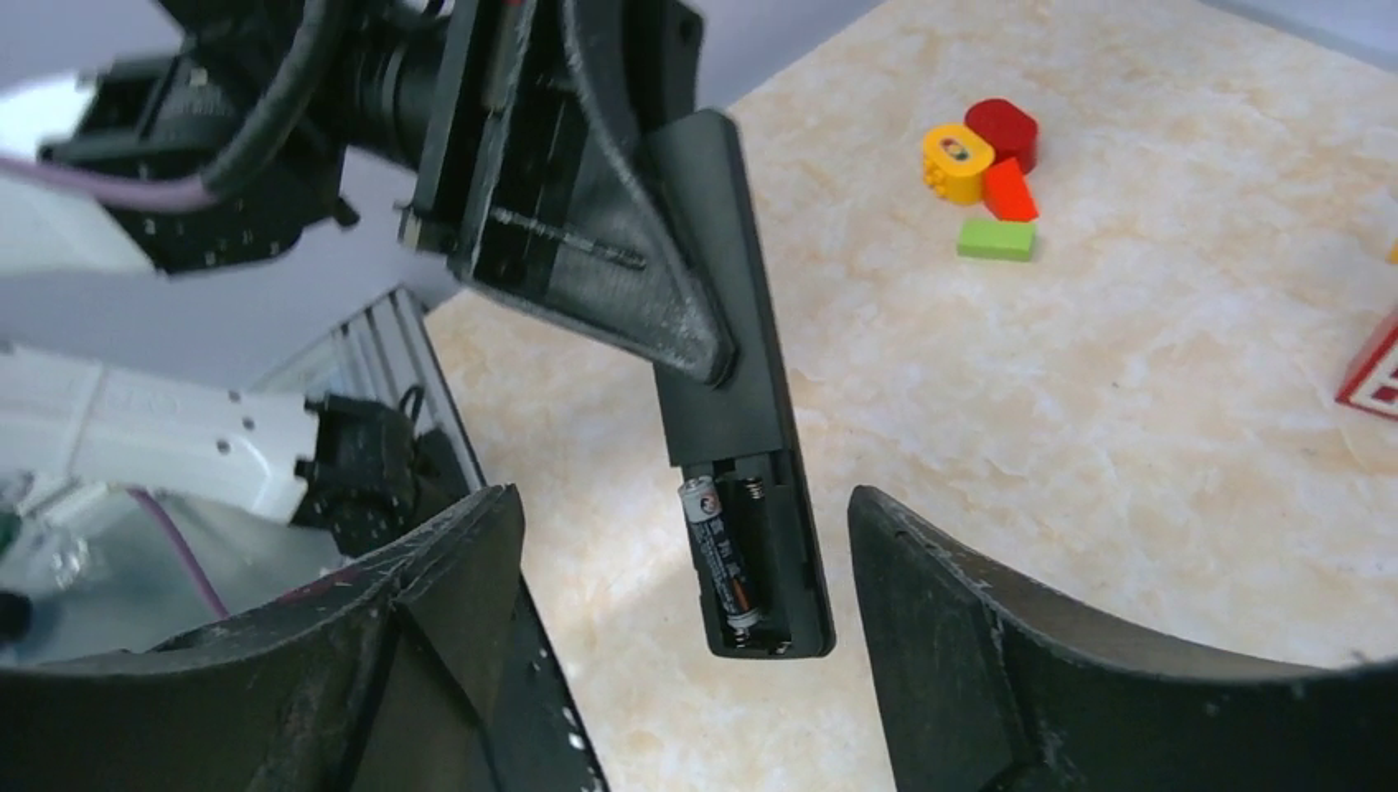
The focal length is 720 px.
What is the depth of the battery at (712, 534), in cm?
19.4
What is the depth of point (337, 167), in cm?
27.7
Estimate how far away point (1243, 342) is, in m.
0.431
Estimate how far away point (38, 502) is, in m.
0.759
